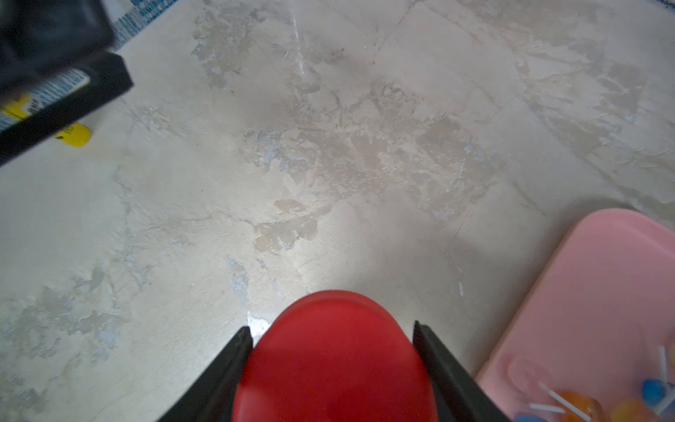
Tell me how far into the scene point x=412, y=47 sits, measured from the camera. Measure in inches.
9.8 inches.

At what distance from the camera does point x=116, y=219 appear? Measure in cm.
23.2 centimetres.

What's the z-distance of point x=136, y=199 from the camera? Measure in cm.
23.6 centimetres.

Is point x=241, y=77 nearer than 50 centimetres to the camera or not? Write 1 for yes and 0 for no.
1

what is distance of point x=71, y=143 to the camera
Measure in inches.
10.1 inches.

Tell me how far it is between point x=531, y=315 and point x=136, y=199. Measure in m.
0.354 metres.

